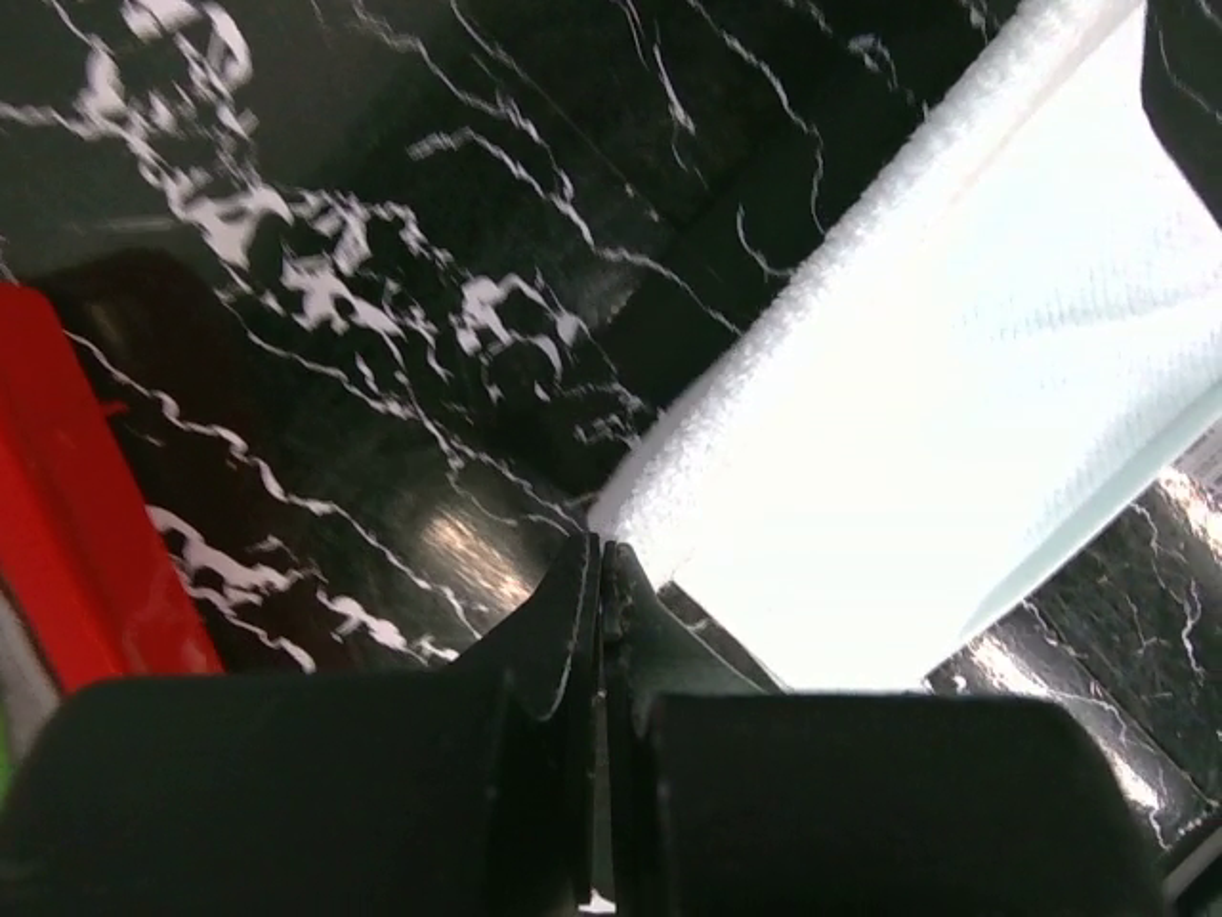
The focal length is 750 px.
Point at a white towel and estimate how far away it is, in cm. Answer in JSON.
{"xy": [990, 358], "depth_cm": 27.3}
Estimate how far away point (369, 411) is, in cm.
25.3
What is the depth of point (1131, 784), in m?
0.328
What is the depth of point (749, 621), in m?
0.285
